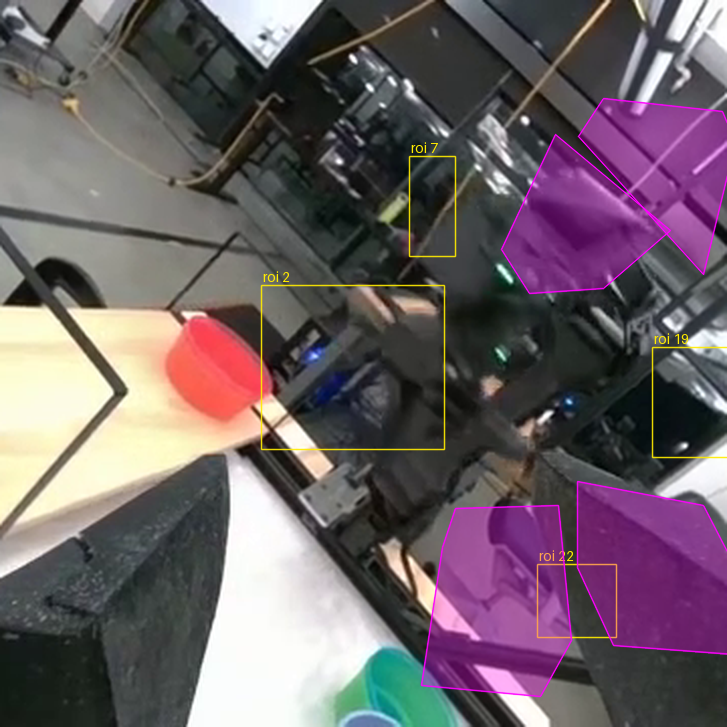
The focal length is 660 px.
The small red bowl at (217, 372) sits 67 centimetres from the camera.
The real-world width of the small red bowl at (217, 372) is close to 11 centimetres.
